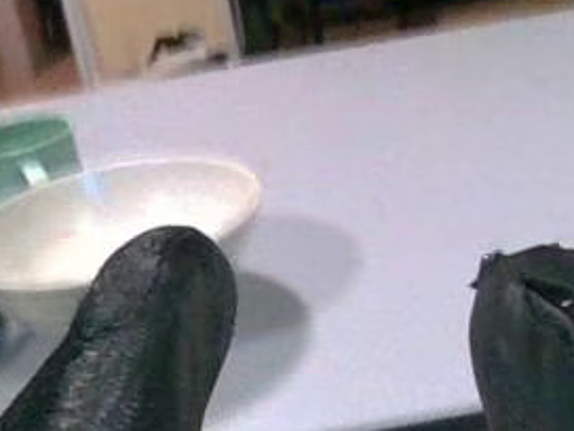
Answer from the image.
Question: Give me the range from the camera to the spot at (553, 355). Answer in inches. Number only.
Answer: 2.9

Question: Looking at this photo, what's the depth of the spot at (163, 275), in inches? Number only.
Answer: 3.2

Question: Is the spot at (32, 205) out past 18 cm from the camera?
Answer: yes

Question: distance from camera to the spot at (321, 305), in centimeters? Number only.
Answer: 44.1

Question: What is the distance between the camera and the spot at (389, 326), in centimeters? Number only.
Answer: 41.5

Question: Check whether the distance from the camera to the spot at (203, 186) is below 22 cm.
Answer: no

